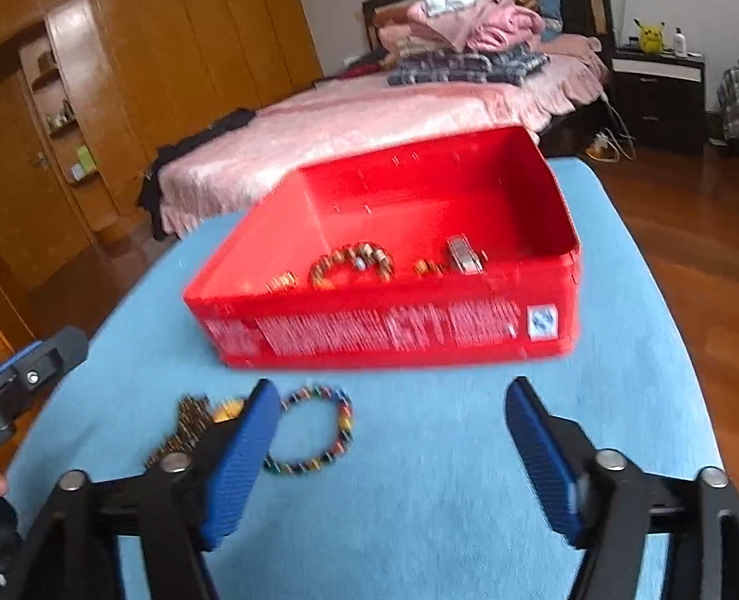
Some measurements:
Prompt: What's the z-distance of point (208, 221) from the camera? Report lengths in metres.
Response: About 0.576 m from the camera.

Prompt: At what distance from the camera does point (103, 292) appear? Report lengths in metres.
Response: Somewhere near 2.031 m.

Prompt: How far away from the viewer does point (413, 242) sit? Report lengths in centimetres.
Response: 34.2 cm from the camera.

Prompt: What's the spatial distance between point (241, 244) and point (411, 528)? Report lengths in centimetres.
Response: Somewhere around 24.7 cm.

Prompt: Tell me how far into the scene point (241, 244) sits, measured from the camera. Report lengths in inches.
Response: Depth: 12.2 in.

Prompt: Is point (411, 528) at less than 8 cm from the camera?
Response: No

